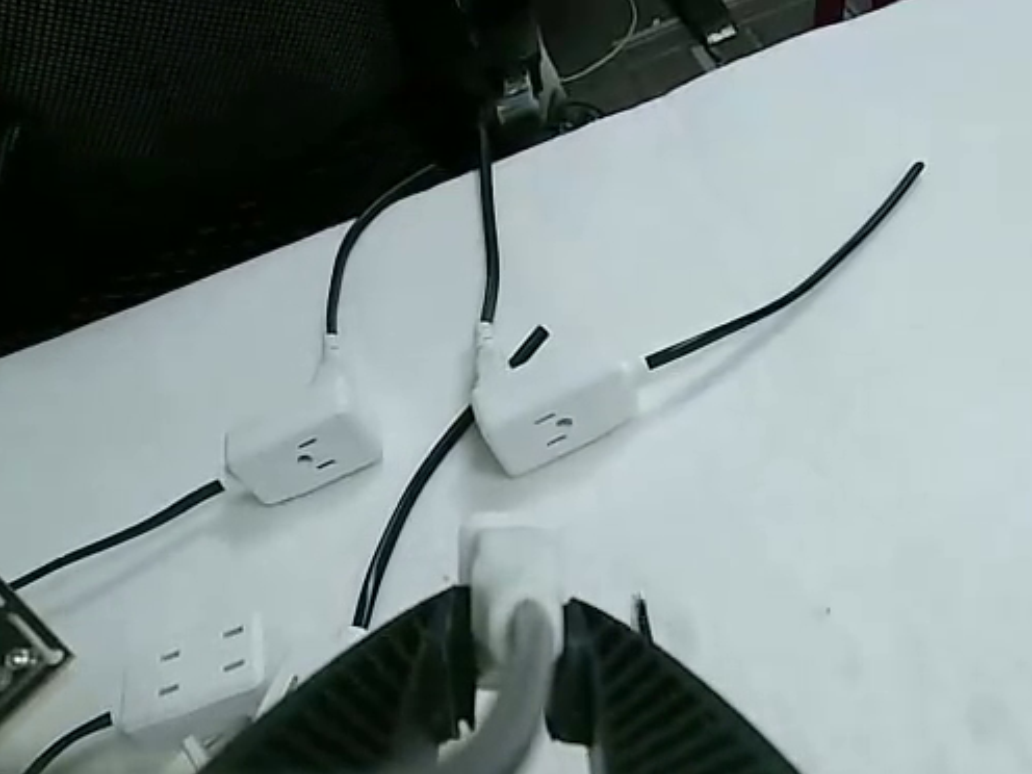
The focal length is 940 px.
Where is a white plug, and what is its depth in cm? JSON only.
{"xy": [190, 689], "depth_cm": 28.1}
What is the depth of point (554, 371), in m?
0.30
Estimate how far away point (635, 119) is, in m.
0.40
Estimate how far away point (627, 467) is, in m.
0.30
